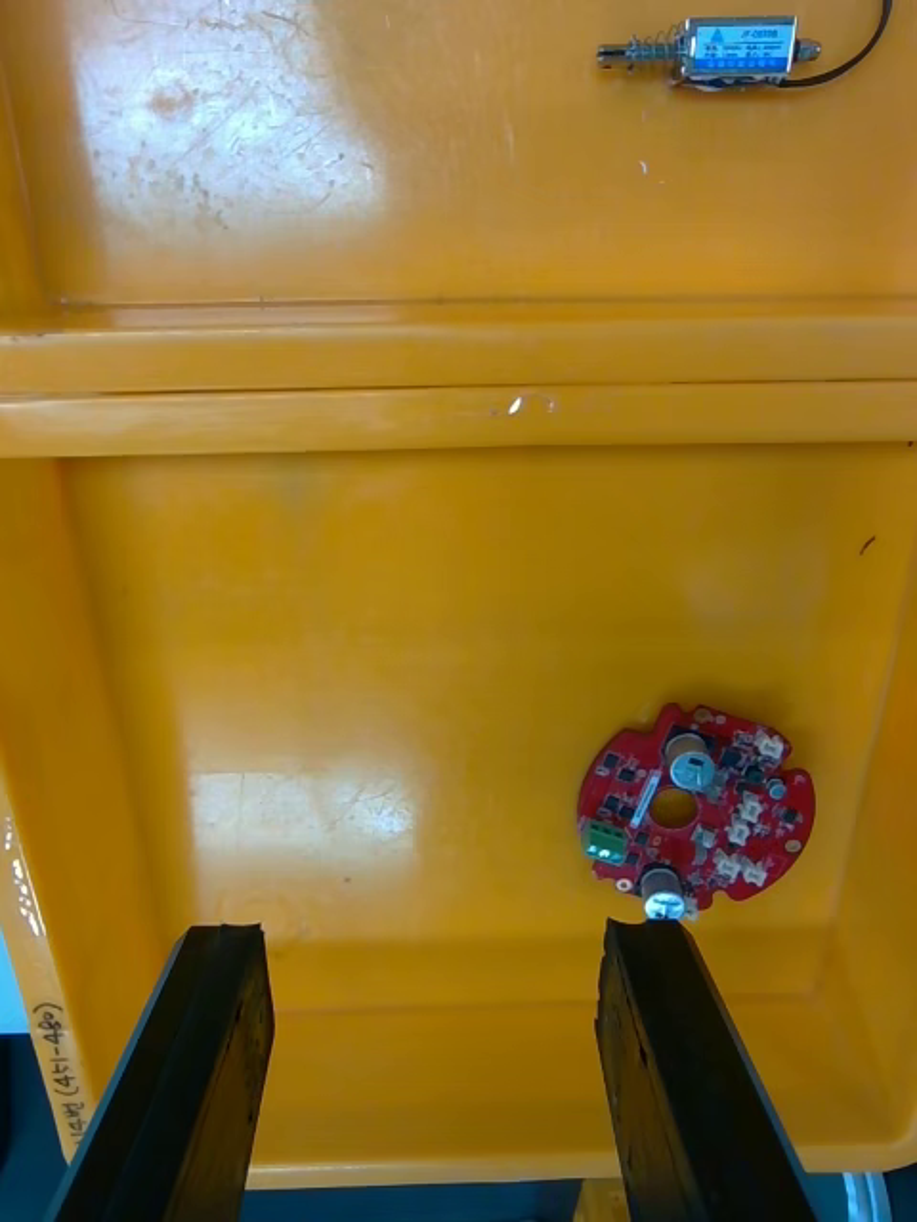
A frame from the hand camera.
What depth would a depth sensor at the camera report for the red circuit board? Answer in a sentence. The red circuit board sits about 29.2 centimeters away.
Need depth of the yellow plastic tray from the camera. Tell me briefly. 18.6 centimeters or so.
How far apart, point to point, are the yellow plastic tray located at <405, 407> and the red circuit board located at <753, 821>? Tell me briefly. Close to 21.6 centimeters.
